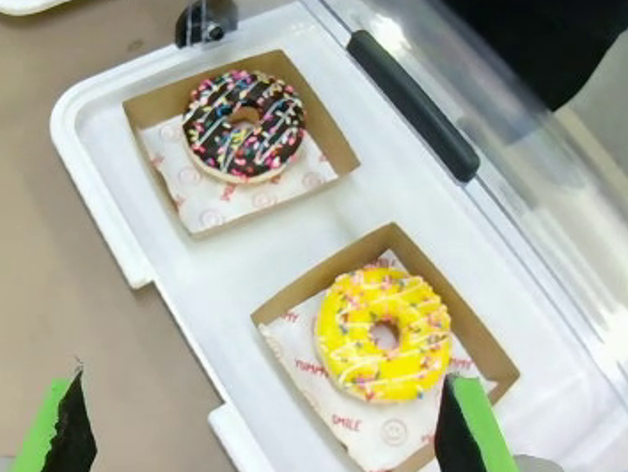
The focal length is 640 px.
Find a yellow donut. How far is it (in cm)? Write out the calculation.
Location: (375, 297)
Edge pixels: (316, 334), (449, 334)
Size in pixels = 449 - 316 = 133 px
Actual size: about 9.0 cm
Depth = focal length * actual size / size in pixels = 640 * 9.0 / 133 = 43.3 cm
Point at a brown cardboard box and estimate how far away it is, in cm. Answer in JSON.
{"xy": [481, 343], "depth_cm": 41.7}
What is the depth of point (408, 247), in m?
0.443
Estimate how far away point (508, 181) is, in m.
0.287
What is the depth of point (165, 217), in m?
0.467
